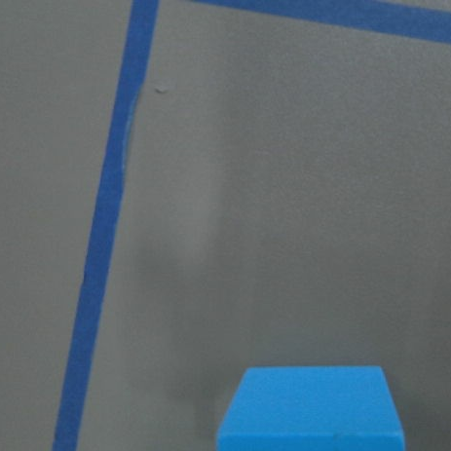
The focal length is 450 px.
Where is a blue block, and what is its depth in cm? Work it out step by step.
Pixel: (293, 416)
Edge pixels: (225, 417), (397, 417)
Span in the image = 397 - 225 = 172 px
Actual span ≈ 4.7 cm
Depth = focal length * actual span / span in the image = 450 * 4.7 / 172 = 12.3 cm
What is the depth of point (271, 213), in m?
0.169
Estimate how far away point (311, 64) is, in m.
0.163
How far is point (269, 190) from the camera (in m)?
0.168
